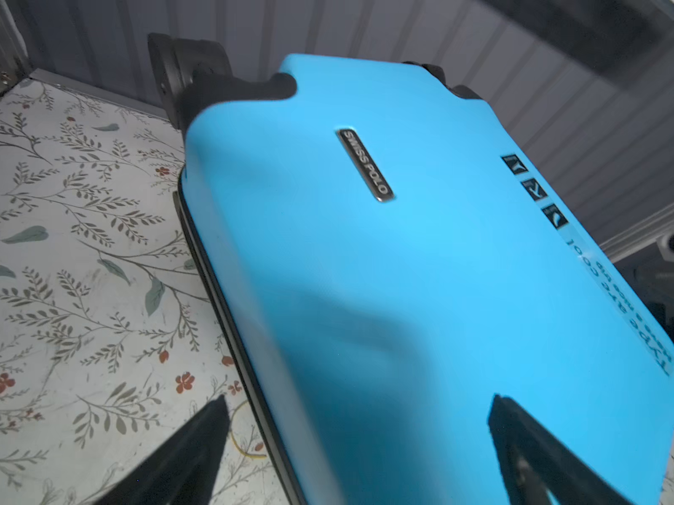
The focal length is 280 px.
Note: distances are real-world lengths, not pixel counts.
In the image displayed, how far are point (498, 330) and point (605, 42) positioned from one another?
1.500 feet

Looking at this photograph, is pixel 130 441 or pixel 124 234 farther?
pixel 124 234

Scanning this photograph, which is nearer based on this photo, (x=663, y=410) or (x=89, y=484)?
(x=663, y=410)

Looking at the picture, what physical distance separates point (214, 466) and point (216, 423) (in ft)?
0.039

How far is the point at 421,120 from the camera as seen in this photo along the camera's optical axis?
22.7cm

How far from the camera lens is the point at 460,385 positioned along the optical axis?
0.132m

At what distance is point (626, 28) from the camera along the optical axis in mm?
339

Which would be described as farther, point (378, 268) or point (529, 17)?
point (529, 17)

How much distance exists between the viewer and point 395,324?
0.137 m

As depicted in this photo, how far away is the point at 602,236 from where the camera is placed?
66.2cm

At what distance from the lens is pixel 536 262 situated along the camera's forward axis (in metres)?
0.189

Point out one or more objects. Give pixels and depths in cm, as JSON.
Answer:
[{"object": "blue shell", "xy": [391, 284], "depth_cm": 14.4}]

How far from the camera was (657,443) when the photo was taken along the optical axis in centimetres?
15.3

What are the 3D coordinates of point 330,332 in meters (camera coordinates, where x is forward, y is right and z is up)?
(0.131, -0.003, -0.034)

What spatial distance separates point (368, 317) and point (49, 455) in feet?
0.918

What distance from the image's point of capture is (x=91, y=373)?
0.267m

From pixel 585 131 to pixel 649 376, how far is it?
0.442m

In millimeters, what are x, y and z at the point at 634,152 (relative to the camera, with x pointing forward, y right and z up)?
(476, 547, 171)
